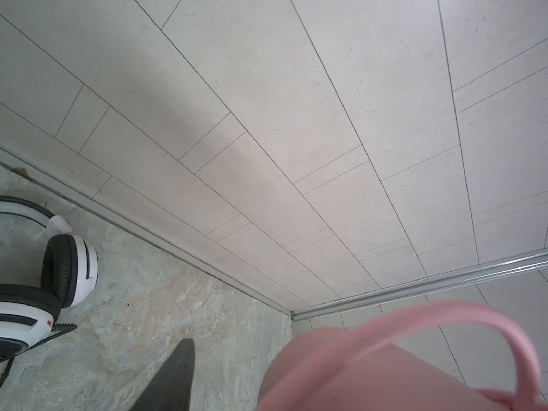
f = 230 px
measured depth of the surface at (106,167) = 392 mm
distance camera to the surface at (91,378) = 309 mm
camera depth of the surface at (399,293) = 775 mm
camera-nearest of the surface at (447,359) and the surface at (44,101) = The surface at (44,101)
